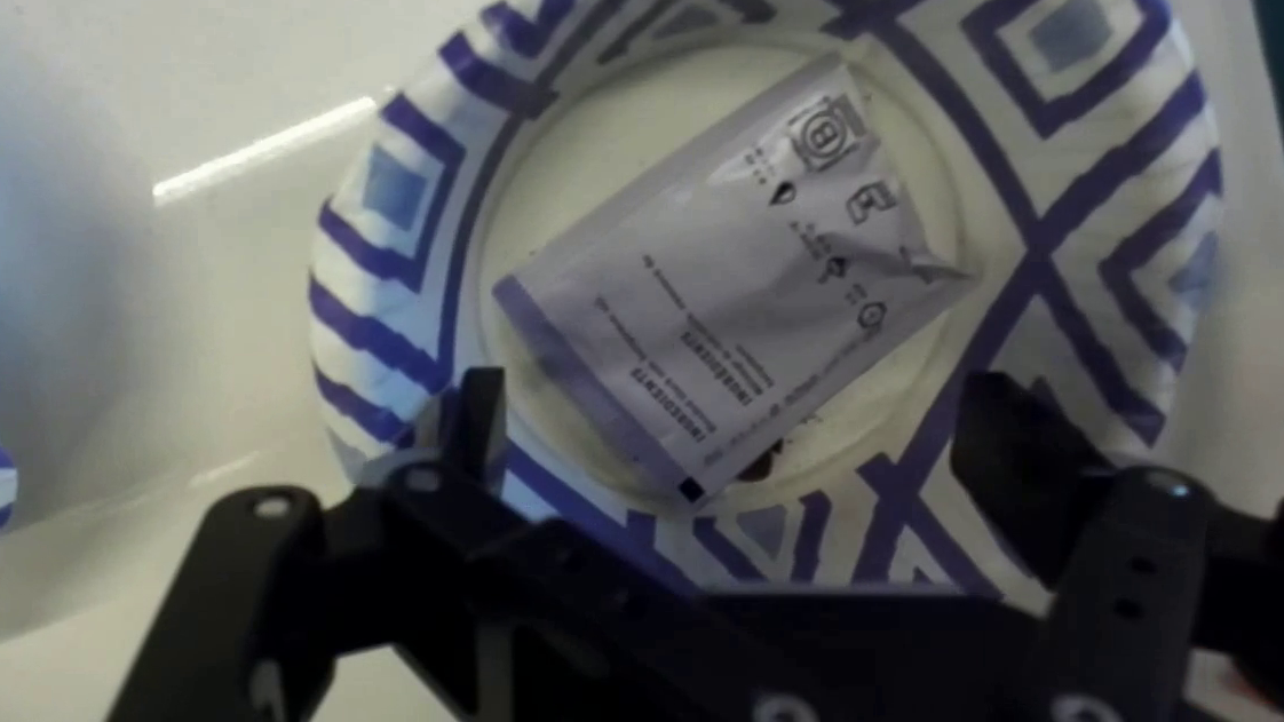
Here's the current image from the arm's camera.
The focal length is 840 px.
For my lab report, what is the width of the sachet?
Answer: 0.079 m
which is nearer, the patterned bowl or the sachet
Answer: the patterned bowl
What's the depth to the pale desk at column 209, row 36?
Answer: 0.146 m
